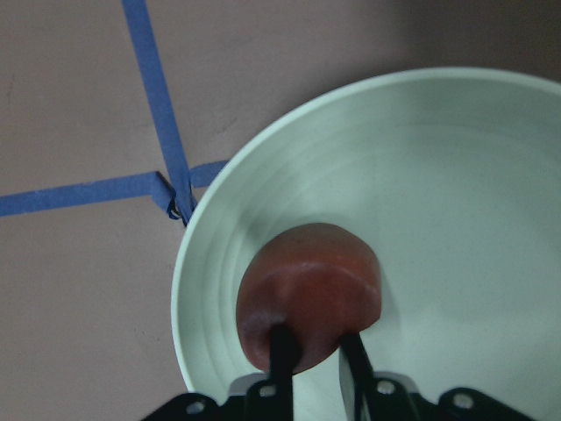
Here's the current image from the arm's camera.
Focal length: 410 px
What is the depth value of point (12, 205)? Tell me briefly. Measured from the camera, point (12, 205) is 0.197 meters away.
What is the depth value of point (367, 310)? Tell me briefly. Measured from the camera, point (367, 310) is 0.138 meters away.
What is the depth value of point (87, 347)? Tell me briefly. Measured from the camera, point (87, 347) is 0.214 meters away.
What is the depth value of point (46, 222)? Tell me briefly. Measured from the camera, point (46, 222) is 0.197 meters away.
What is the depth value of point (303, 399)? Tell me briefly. Measured from the camera, point (303, 399) is 0.192 meters away.
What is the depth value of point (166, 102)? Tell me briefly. Measured from the camera, point (166, 102) is 0.170 meters away.
